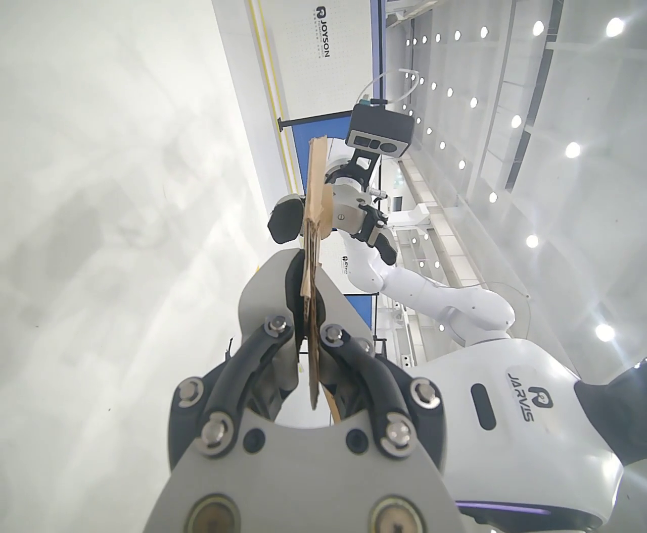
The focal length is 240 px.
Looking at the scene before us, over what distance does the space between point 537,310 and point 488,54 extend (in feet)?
15.64

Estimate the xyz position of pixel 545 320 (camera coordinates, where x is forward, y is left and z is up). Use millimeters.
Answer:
(3710, -3849, -802)

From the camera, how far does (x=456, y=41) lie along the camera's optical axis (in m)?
4.84

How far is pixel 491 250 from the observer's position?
4716 millimetres

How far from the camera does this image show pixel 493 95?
4.22 metres

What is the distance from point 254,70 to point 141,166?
252.8cm

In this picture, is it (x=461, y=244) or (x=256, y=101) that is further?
(x=461, y=244)

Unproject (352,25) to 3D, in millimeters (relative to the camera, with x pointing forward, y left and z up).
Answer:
(2078, -398, 2255)

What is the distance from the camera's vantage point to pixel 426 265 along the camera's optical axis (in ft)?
19.66

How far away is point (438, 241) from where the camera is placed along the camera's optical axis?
582.1cm

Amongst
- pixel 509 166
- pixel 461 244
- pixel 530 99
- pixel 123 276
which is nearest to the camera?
pixel 123 276

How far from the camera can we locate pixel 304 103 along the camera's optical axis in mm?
2588

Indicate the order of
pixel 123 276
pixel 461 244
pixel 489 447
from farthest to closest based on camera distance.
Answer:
pixel 461 244 → pixel 489 447 → pixel 123 276

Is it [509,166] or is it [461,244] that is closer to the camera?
[509,166]

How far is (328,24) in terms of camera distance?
2107 millimetres

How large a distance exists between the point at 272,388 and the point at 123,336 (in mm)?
254

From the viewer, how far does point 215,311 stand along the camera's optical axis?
44.1 cm

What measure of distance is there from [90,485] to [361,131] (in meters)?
0.43

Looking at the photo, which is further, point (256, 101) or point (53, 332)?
point (256, 101)

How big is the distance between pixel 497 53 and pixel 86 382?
21.608 ft

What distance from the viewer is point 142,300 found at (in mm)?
282

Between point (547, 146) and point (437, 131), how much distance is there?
2.96m

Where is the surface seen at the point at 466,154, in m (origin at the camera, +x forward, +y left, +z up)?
(5.119, -3.435, 2.557)
